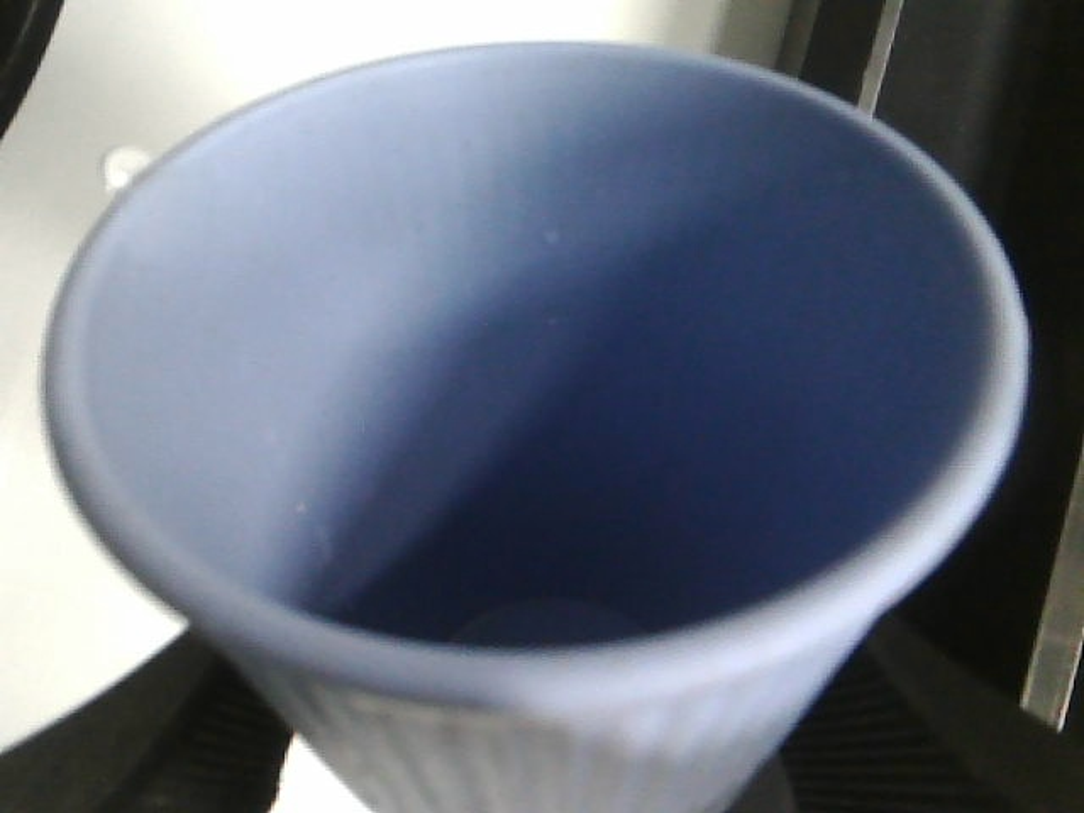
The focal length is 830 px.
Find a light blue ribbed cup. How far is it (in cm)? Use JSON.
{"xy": [510, 339], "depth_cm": 12.3}
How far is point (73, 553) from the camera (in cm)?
34.6
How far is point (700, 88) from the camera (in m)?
0.095
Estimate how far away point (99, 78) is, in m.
0.353
